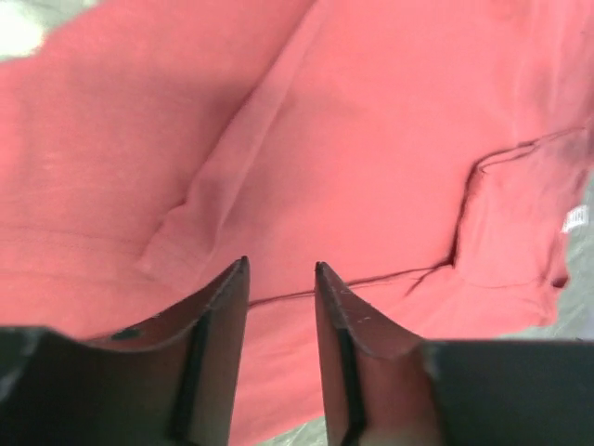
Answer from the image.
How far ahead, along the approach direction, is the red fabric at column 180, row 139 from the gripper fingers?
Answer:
66 millimetres
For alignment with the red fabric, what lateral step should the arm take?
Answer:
53 millimetres left
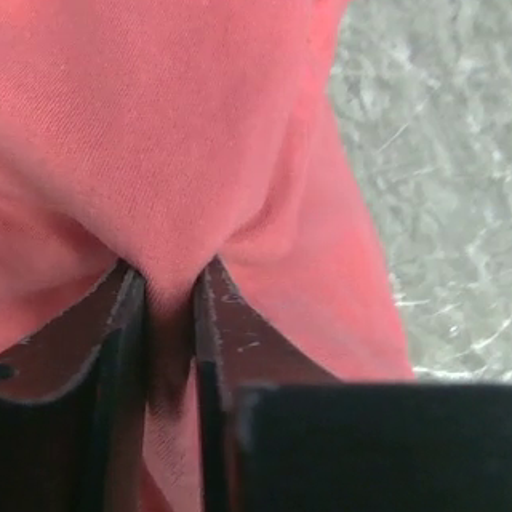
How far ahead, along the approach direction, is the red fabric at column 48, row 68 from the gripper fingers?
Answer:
27 millimetres
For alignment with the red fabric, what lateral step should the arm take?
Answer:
28 millimetres left
